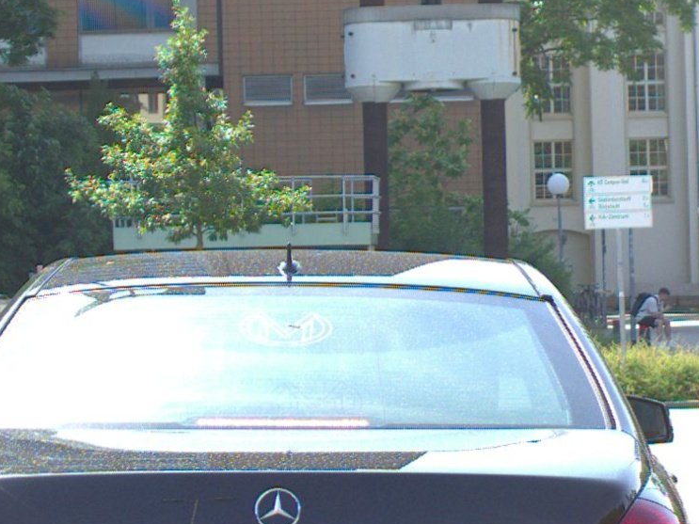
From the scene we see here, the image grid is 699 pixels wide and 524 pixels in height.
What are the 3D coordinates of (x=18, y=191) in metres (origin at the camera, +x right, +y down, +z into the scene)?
(-6.36, -1.35, 61.97)

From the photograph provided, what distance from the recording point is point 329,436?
6441 millimetres

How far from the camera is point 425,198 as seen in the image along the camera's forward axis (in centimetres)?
7110

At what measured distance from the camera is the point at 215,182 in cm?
4821

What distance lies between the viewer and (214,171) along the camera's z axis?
4829cm

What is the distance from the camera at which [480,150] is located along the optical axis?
248ft

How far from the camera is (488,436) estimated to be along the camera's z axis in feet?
21.6

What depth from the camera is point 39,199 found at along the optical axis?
203 ft

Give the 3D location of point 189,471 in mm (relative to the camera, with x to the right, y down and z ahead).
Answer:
(-301, 393, 6069)

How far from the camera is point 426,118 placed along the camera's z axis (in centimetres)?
7434

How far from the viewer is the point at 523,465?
6.10 metres
